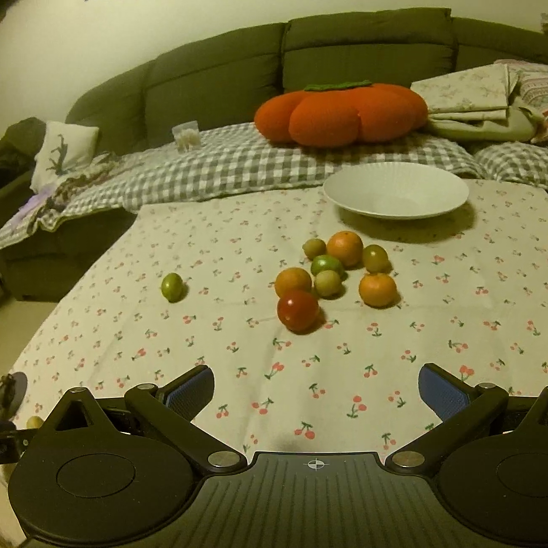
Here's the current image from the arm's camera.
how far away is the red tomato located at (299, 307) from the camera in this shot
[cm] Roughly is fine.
Around 28 cm
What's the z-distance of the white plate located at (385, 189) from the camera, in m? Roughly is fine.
Around 0.49 m
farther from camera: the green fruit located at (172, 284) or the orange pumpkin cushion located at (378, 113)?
The orange pumpkin cushion
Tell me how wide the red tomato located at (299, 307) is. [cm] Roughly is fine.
Around 4 cm
